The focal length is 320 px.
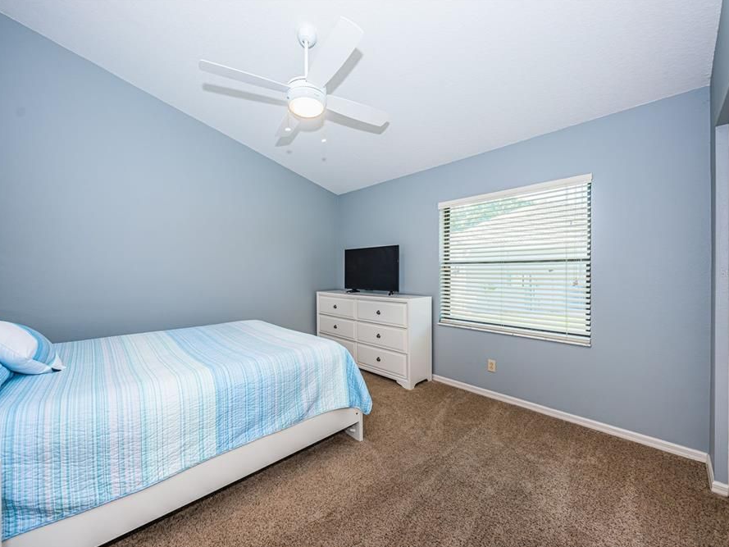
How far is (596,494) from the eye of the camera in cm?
177

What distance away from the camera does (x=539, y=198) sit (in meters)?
2.71

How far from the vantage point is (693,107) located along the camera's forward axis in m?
2.07

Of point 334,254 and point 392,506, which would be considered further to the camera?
point 334,254

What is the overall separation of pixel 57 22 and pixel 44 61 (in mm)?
363

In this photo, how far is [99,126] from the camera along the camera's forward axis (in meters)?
2.59

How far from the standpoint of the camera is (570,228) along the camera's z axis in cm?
256

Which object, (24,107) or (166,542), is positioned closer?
(166,542)

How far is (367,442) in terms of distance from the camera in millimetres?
2188

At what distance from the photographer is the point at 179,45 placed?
7.25ft

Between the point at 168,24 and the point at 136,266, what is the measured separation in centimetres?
195

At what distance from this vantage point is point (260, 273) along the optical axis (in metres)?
3.70

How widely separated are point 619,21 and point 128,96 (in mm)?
3624

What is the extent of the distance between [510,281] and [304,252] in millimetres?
2466

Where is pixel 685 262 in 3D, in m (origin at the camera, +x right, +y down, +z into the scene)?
(2.01, -0.07, 2.11)

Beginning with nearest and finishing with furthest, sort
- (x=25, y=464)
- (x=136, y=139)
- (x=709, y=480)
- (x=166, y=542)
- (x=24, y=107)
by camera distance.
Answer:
1. (x=25, y=464)
2. (x=166, y=542)
3. (x=709, y=480)
4. (x=24, y=107)
5. (x=136, y=139)

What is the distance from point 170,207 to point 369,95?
2.14m

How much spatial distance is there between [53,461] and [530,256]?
3.18 metres

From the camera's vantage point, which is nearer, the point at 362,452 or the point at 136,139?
the point at 362,452

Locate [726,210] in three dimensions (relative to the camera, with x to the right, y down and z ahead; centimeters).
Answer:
(192, -34, 180)

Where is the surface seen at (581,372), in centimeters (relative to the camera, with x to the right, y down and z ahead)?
(165, 76, 251)

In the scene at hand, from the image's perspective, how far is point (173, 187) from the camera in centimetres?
299

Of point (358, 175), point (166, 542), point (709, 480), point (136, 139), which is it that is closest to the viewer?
point (166, 542)
